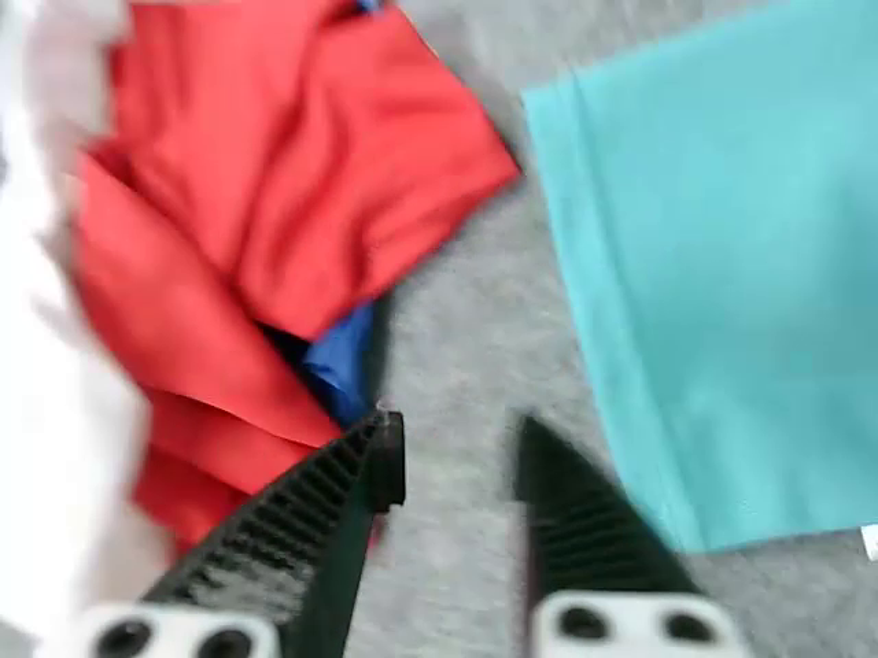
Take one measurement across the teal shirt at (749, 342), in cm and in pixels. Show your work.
Physical size ≈ 16.0 cm
Edges: (696, 29), (783, 536)
Size in pixels = √((783 − 696)² + (536 − 29)²) = 514 px
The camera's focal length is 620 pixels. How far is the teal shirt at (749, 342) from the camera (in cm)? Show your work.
Depth = focal length × physical size ÷ size in pixels = 620 × 16.0 ÷ 514 = 19.3 cm
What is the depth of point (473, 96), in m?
0.211
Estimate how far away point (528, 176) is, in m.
0.221
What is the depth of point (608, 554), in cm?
8.8
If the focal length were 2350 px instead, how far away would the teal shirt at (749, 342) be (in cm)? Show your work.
Depth = focal length × physical size ÷ size in pixels = 2350 × 16.0 ÷ 514 = 73.2 cm
